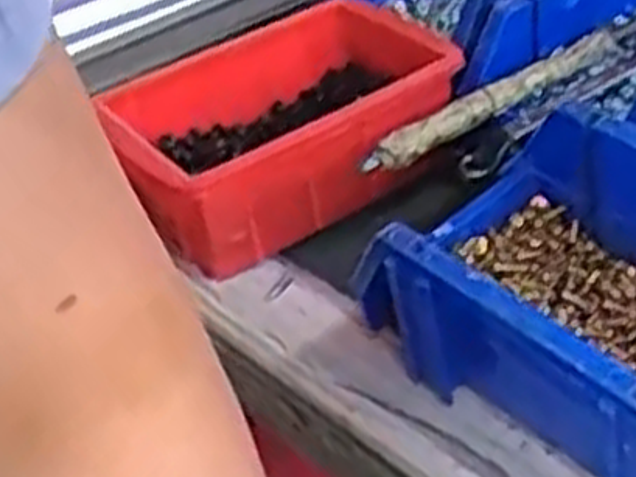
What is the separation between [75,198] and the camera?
10.91 inches

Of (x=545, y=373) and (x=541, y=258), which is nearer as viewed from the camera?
(x=545, y=373)

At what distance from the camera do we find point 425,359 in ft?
1.387

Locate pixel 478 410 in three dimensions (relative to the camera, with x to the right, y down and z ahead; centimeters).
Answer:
(5.7, 6.2, 43.1)

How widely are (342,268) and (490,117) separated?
91 mm

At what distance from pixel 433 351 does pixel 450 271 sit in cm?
4.2

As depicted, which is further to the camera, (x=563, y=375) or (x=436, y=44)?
(x=436, y=44)

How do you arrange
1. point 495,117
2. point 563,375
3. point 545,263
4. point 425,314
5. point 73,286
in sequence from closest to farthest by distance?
point 73,286 → point 563,375 → point 425,314 → point 545,263 → point 495,117

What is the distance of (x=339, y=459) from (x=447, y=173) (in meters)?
0.139

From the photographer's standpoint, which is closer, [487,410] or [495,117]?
[487,410]

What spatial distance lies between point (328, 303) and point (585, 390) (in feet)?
0.498

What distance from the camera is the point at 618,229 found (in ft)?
1.466

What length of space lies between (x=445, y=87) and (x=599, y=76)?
6.9 cm

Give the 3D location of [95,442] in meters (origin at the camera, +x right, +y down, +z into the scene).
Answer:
(-0.048, 0.044, 0.265)

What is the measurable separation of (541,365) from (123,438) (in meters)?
0.151

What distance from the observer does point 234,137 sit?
569 mm

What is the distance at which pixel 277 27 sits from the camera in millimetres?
608

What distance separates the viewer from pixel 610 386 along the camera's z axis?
342 mm

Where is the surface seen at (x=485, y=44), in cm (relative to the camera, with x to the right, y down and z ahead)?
(7.3, -8.5, 52.4)

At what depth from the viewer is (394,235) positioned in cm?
40.8

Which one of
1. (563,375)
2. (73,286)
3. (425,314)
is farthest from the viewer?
(425,314)

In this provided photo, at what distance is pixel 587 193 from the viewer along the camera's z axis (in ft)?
1.495

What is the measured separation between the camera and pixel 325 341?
47.2 centimetres
